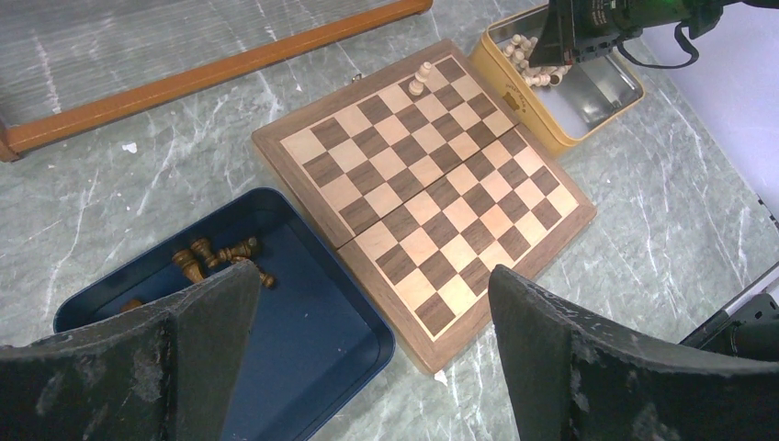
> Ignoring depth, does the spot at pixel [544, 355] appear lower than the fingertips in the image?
yes
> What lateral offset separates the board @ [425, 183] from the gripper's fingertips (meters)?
0.044 to the right
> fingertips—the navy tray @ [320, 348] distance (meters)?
0.235
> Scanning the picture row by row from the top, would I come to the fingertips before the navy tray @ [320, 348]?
yes
